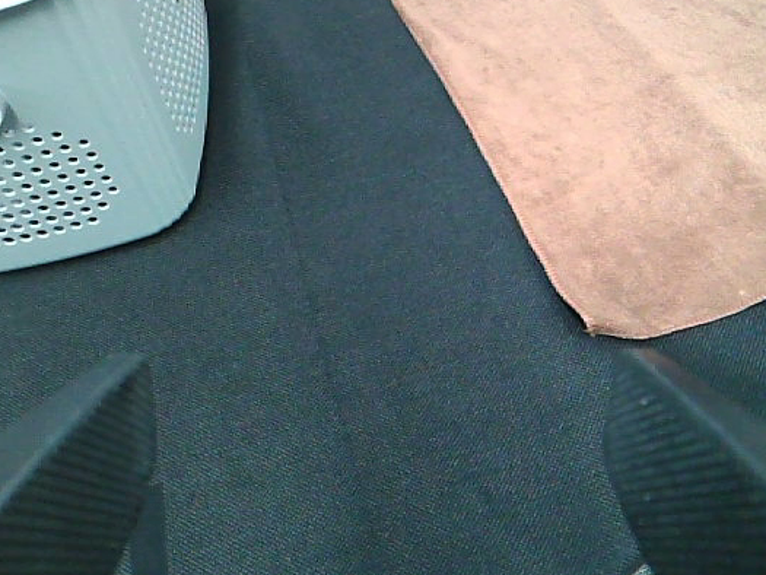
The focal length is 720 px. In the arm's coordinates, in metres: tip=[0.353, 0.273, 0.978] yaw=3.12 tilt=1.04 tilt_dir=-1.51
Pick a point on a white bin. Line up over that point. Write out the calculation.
White bin: at (85, 60)
Spot straight below the gripper: below the image
Error right in the image ≈ -0.156 m
Error up in the image ≈ 0.232 m
Image right, in the arm's axes = (cos(yaw), sin(yaw)) = (cos(3.12), sin(3.12)) = (-1.000, 0.022)
Image up, in the arm's axes = (-sin(yaw), cos(yaw)) = (-0.022, -1.000)
Move = error right × image right + error up × image up = -0.156 × (-1.000, 0.022) + 0.232 × (-0.022, -1.000) = (0.151, -0.235) m
New position = tip + move = (0.353, 0.273) + (0.151, -0.235) = (0.504, 0.038) m
Distance to move = √(0.151² + (-0.235)²) = 0.279 m
Lined up before moving (within 0.02 m)? 0.279 ≥ 0.02, so no
